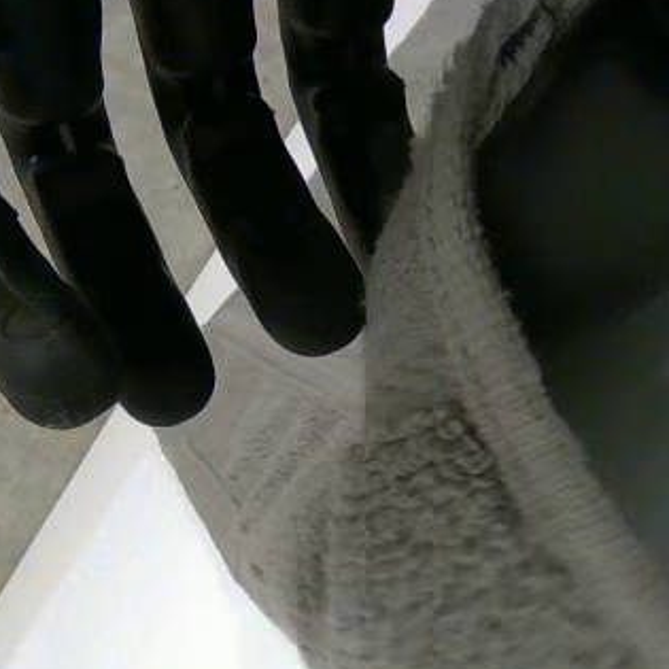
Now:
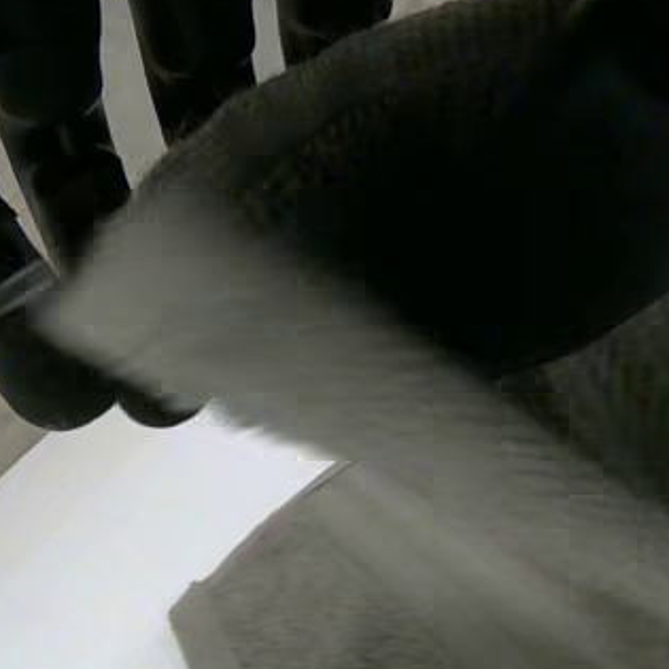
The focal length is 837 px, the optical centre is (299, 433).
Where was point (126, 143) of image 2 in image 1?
hidden
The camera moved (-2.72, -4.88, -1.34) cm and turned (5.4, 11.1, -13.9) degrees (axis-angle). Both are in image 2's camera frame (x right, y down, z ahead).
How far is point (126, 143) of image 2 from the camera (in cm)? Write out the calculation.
Match in image 1: hidden, so can't triangulate
Estimated depth ≈ 61.6 cm
